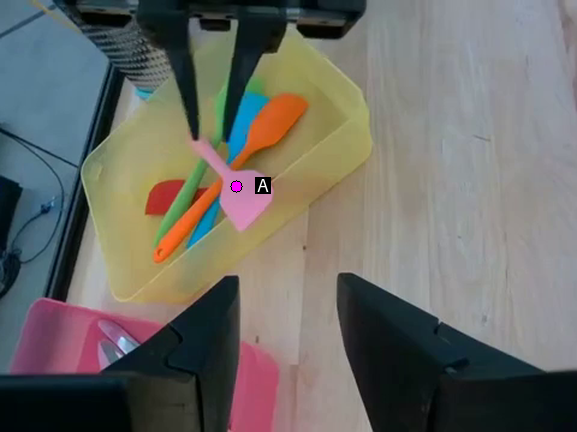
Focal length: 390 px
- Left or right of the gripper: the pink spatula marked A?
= left
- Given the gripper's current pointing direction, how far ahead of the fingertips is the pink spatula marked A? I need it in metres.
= 0.184
